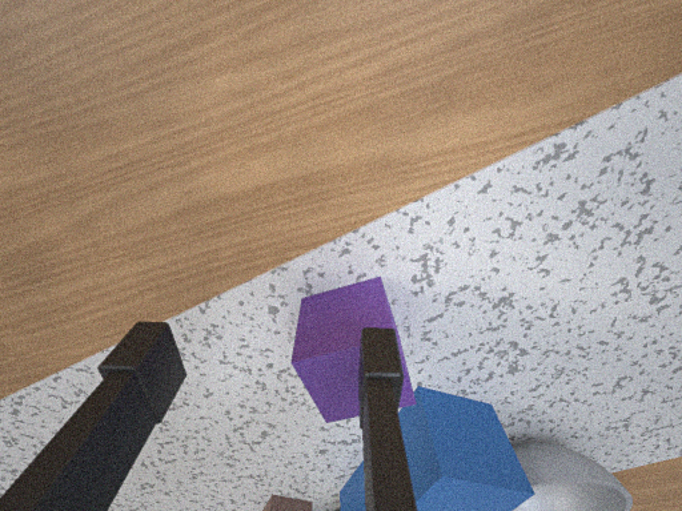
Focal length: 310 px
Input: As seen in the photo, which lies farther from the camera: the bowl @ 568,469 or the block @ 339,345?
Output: the bowl
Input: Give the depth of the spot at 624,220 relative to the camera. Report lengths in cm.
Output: 11.7 cm
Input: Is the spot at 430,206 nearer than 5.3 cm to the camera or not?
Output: nope
